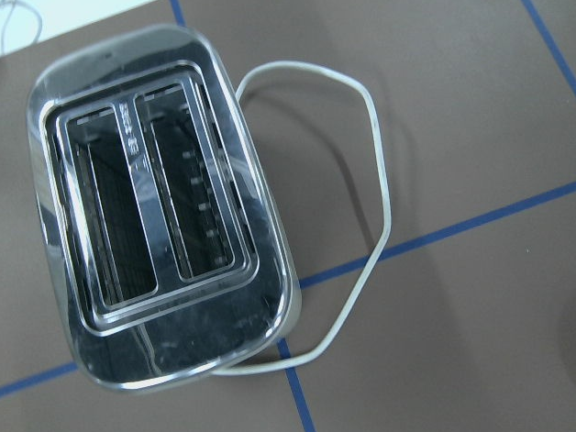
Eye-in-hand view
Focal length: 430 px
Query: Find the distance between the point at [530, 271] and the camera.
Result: 17.3 inches.
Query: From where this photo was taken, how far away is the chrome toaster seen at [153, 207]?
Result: 11.6 inches.
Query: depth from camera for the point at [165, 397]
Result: 17.5 inches.
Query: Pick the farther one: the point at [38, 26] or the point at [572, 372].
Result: The point at [38, 26].
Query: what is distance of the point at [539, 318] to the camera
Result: 16.9 inches.
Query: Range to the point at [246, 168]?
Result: 11.7 inches.
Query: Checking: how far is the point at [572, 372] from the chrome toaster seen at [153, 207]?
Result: 16.6 inches.
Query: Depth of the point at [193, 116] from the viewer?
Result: 12.3 inches.
